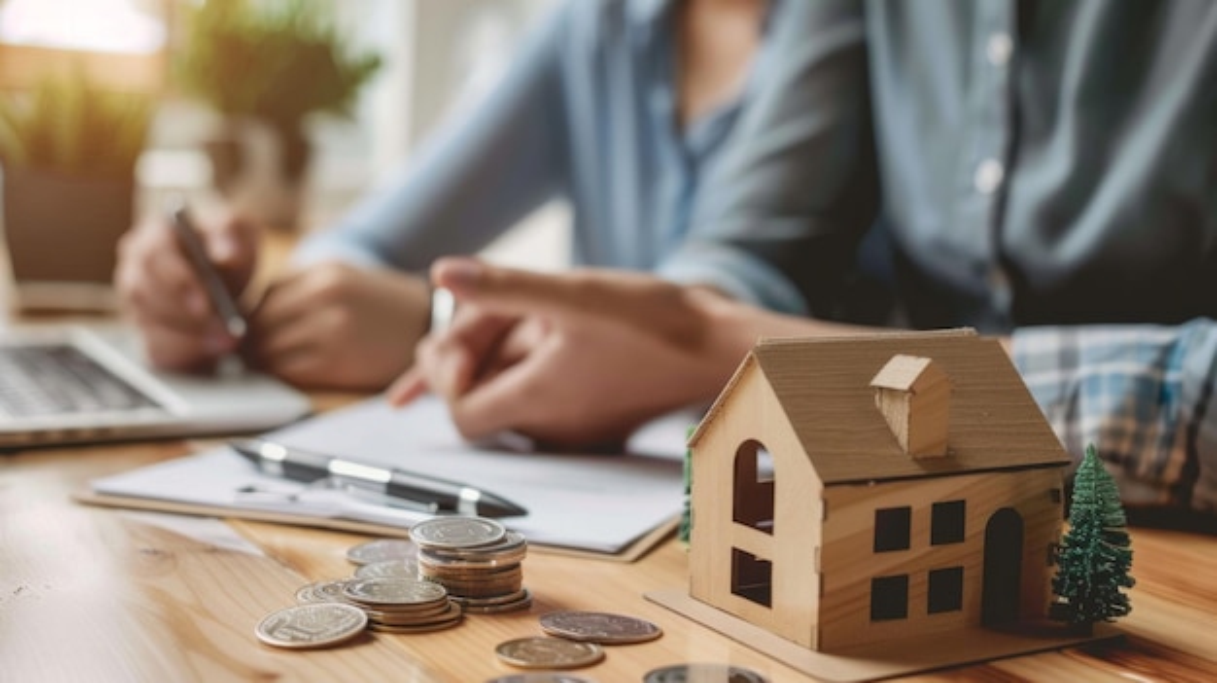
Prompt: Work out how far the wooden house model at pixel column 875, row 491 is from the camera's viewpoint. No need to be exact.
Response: The depth is 50 cm.

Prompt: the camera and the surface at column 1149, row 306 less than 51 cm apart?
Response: no

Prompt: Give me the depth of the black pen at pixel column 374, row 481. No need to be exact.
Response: Somewhere near 65 cm.

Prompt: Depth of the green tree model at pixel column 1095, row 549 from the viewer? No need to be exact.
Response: It's 53 cm away.

